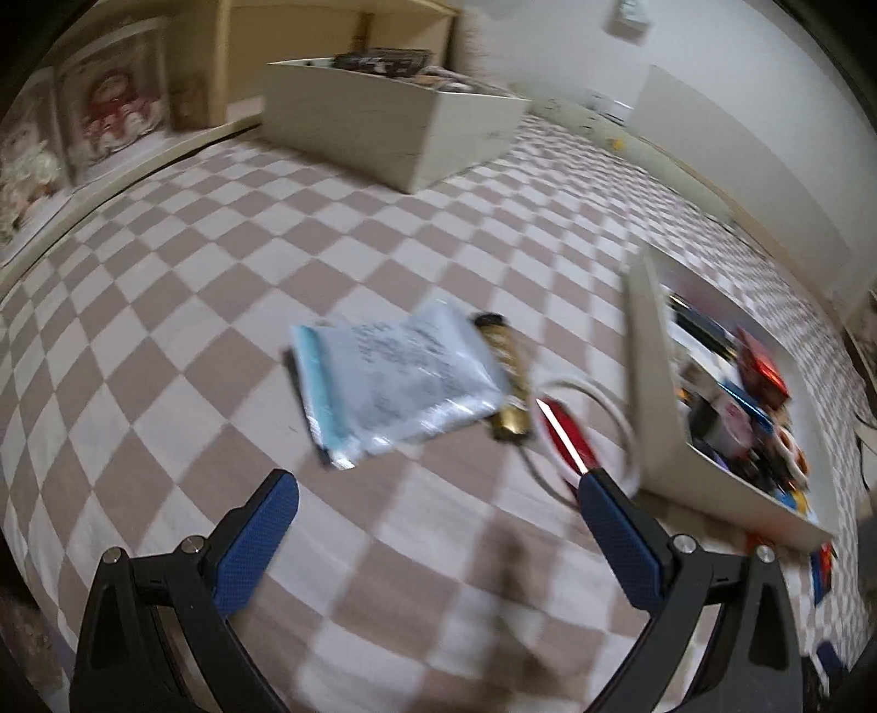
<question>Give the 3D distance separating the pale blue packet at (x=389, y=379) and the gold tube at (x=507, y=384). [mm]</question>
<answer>About 62 mm, straight-line.</answer>
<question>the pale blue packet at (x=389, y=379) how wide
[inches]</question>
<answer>Around 2.3 in, I'd say.</answer>
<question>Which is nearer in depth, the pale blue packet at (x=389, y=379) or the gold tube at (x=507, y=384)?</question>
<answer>The pale blue packet is nearer the lens.</answer>
